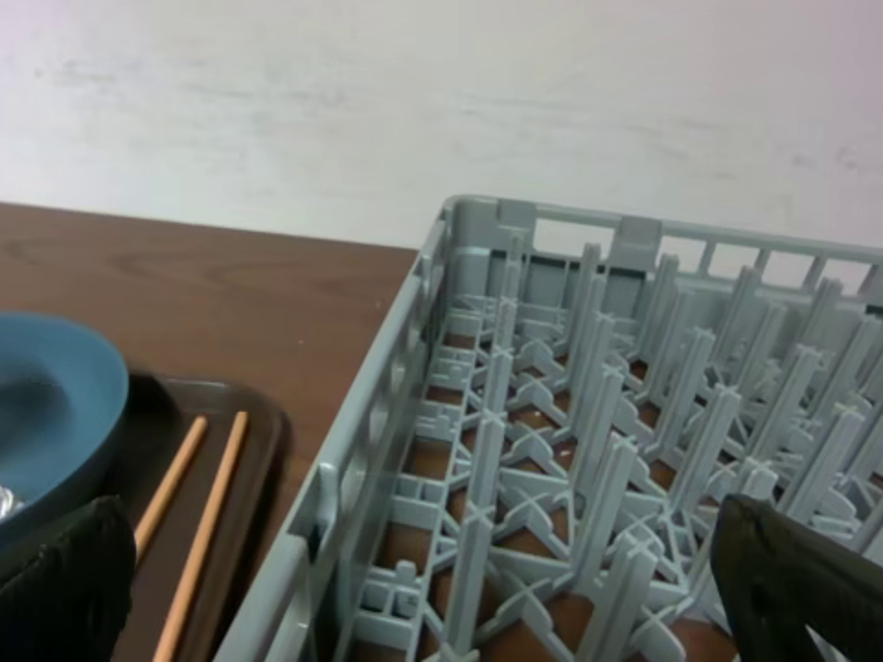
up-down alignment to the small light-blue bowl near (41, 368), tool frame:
Down 4.1in
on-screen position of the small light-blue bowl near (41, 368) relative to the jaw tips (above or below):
Above
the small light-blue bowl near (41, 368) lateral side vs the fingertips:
Left
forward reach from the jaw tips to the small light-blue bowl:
9.8in
